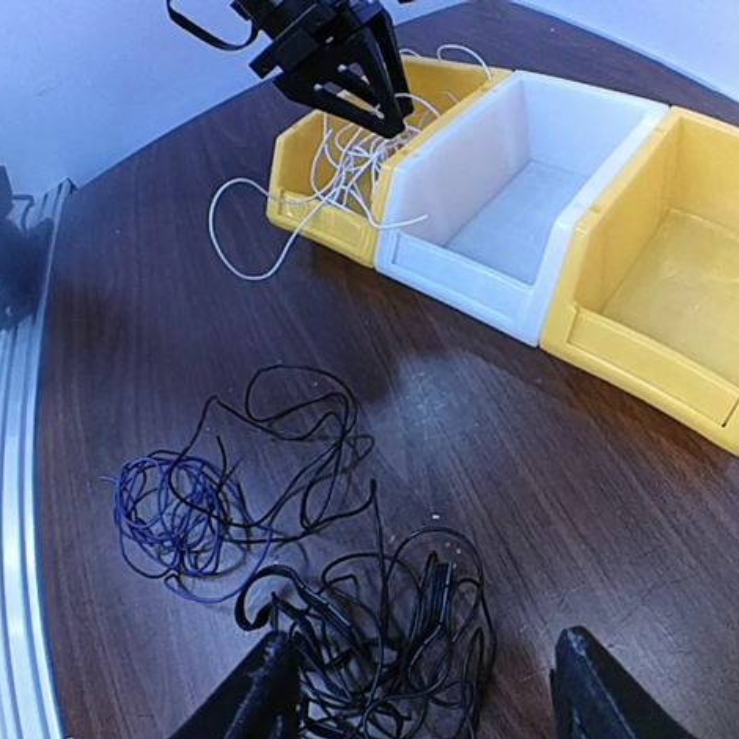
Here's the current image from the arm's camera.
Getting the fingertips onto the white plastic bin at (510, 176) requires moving 6.8 centimeters right, 7.0 centimeters up and 35.3 centimeters forward.
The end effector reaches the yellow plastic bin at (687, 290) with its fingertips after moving 16.5 centimeters right, 1.4 centimeters up and 23.5 centimeters forward.
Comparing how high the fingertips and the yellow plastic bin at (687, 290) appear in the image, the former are lower.
